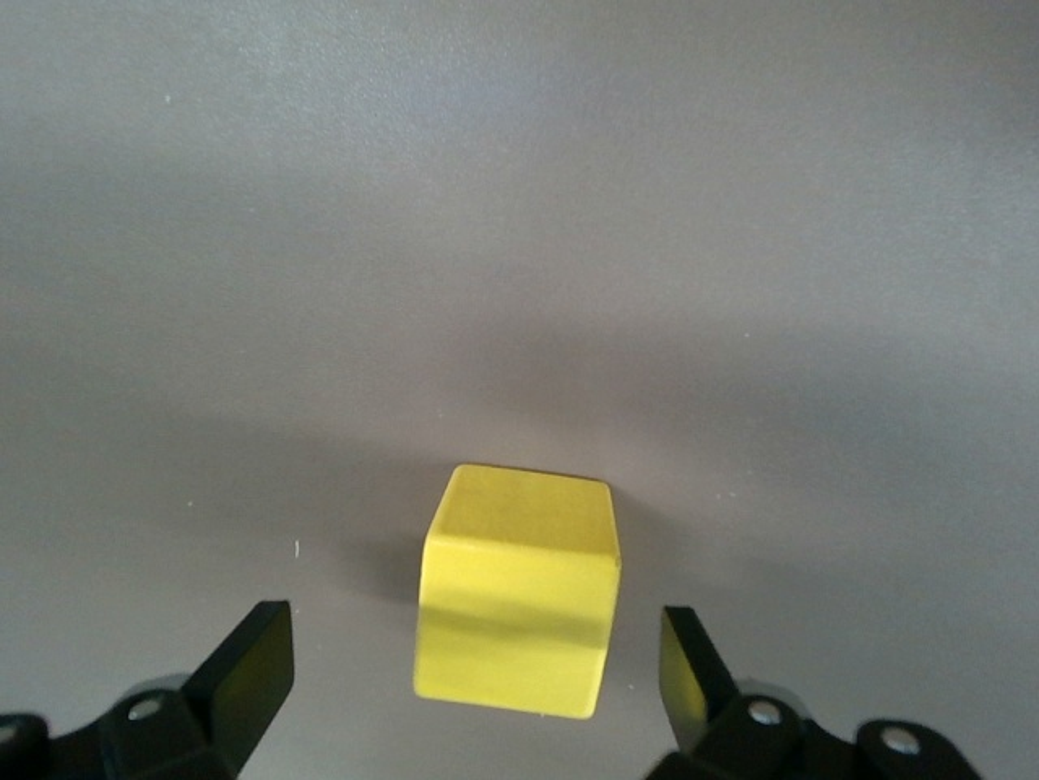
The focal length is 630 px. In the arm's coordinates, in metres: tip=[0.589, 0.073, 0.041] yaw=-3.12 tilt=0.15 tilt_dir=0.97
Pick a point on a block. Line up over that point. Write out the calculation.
Block: pixel (521, 553)
Going straight down, the gripper lands at: (482, 621)
Offset right in the image ≈ 0.010 m
Offset up in the image ≈ 0.023 m
Image right, in the arm's axes = (cos(yaw), sin(yaw)) = (cos(-3.12), sin(-3.12)) = (-1.000, -0.022)
Image up, in the arm's axes = (-sin(yaw), cos(yaw)) = (0.022, -1.000)
Move = offset right × image right + offset up × image up = 0.010 × (-1.000, -0.022) + 0.023 × (0.022, -1.000) = (-0.009, -0.023) m
Target = tip + move = (0.589, 0.073) + (-0.009, -0.023) = (0.580, 0.050) m
Length of the move = √((-0.009)² + (-0.023)²) = 0.025 m
Lined up to begin with (within 0.02 m)? 0.025 ≥ 0.02, so no
